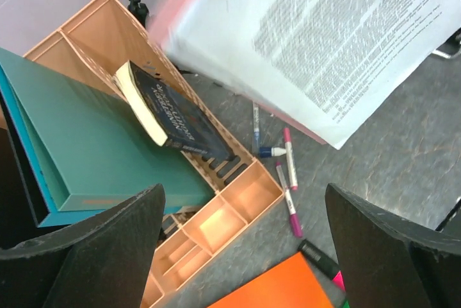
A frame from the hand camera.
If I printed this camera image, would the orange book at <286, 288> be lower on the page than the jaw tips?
Yes.
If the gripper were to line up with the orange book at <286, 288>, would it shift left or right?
Aligning the TCP with the orange book at <286, 288> requires a shift to the right.
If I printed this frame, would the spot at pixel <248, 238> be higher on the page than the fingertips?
No.
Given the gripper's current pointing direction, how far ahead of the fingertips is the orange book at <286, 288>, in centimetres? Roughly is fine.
The along-axis distance from the fingertips to the orange book at <286, 288> works out to 3 centimetres.
